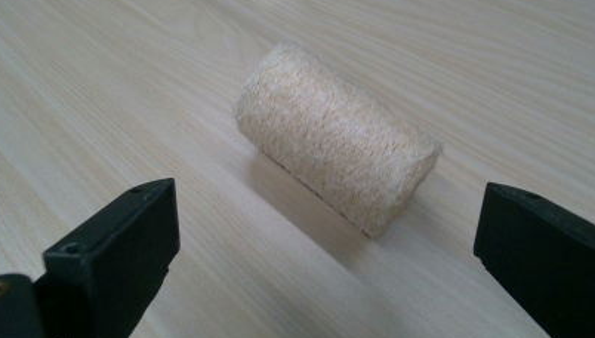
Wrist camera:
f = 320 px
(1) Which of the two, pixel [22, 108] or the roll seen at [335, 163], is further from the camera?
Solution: pixel [22, 108]
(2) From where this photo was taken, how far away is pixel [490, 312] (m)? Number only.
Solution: 0.133
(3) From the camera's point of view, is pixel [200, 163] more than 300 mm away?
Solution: No
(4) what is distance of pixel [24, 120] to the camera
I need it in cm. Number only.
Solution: 17.5
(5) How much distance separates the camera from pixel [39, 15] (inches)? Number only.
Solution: 8.8
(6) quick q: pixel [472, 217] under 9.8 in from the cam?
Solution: Yes
